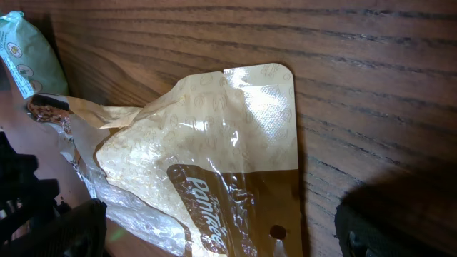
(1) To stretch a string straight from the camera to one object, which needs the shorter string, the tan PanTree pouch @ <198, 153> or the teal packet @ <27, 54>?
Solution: the tan PanTree pouch
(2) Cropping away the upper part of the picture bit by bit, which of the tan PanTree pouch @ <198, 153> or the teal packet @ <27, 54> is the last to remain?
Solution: the tan PanTree pouch
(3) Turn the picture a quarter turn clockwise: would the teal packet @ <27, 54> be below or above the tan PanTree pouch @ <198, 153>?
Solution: above
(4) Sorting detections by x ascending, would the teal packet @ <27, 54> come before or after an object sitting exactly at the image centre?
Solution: before
